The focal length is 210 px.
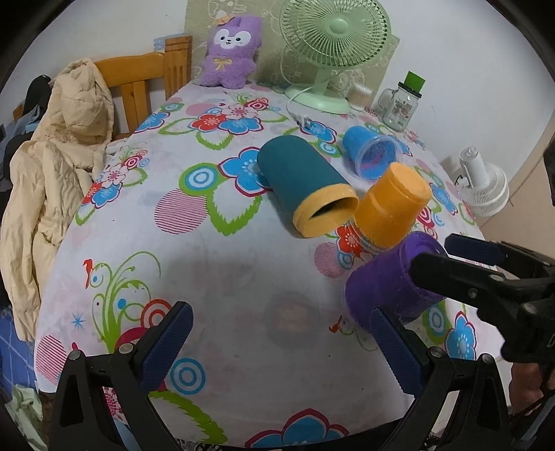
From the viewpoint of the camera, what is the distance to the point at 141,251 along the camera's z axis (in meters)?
0.17

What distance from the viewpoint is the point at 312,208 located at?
0.17 metres

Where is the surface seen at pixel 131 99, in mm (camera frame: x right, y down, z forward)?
(-465, -450, 431)

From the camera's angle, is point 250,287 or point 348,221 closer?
point 250,287

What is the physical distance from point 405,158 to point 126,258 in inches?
20.09

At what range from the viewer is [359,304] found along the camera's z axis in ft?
0.51

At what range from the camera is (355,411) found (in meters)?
0.12

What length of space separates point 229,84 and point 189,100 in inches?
4.82

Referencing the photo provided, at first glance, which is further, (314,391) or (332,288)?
(332,288)

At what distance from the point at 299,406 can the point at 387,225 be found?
0.583 feet

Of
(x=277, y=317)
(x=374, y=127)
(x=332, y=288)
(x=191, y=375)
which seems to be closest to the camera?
(x=191, y=375)

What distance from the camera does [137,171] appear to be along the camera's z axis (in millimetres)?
217

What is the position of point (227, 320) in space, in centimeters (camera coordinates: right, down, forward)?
(-4.0, 6.0, 15.2)

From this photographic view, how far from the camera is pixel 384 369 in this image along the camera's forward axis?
148 mm

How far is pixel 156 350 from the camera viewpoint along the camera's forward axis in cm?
7.0

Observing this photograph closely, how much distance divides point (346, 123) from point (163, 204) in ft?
1.34

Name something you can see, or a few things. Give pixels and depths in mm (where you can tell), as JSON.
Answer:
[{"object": "blue cup", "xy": [371, 153]}, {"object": "purple cup", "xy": [392, 281], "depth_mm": 125}, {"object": "beige jacket", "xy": [56, 146]}, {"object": "cotton swab tub", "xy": [359, 95], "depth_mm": 458}, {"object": "flowered tablecloth", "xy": [215, 278], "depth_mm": 169}, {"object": "white fan", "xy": [482, 184]}]

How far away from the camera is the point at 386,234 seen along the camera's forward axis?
19.6cm
